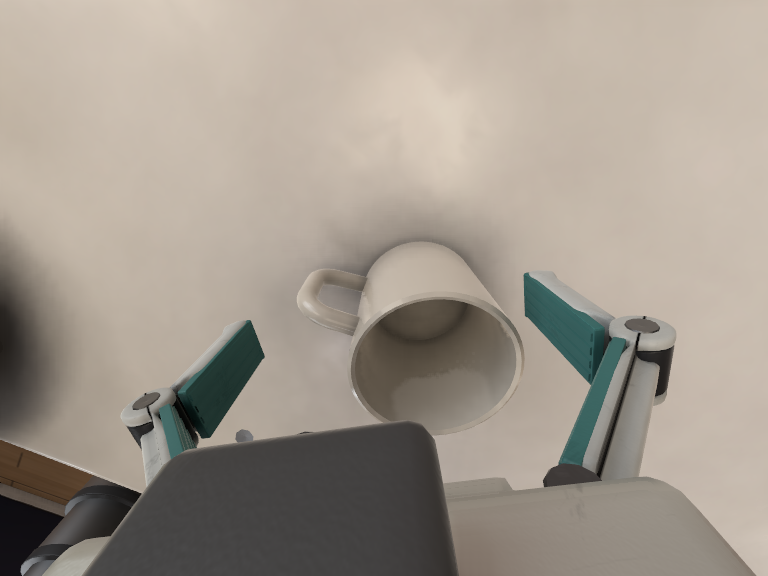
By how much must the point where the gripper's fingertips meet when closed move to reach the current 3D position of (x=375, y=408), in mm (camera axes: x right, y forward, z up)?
(-6, 5, -51)

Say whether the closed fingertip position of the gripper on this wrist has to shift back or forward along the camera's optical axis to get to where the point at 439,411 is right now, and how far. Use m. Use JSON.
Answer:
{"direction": "forward", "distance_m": 0.020}

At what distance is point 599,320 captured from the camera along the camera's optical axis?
0.373 feet

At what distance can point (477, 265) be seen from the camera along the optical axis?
0.792 feet

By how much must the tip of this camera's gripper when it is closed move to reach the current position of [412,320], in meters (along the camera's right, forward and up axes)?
(0.021, 0.082, -0.010)

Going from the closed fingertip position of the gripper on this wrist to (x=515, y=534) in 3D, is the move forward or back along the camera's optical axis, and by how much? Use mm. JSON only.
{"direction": "back", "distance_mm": 131}

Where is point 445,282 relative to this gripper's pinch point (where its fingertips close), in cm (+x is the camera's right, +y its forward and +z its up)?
(2.9, -1.6, 1.8)

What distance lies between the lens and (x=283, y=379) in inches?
11.25

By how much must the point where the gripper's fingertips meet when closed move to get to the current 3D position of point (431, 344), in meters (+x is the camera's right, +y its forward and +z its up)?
(0.036, 0.081, -0.029)

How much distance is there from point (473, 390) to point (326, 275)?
0.116 m

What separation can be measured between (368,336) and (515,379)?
0.318 feet

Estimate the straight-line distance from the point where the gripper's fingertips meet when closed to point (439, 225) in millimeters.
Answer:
91

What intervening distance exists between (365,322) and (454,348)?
10.6cm

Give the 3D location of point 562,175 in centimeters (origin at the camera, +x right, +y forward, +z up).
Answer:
(12.0, 21.5, 7.6)

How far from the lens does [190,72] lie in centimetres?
19.3

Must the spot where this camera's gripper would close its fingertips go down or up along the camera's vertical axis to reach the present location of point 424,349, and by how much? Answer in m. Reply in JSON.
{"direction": "down", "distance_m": 0.032}

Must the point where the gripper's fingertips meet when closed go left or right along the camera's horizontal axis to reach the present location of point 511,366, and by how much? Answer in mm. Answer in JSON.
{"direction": "right", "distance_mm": 66}

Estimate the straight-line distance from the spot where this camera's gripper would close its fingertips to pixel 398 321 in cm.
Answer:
8.4

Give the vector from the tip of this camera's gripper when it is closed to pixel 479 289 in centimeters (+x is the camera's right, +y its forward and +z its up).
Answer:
(4.7, -0.8, 1.5)

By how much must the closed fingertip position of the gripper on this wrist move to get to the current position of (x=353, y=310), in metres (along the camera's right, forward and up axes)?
(-0.026, 0.085, -0.003)
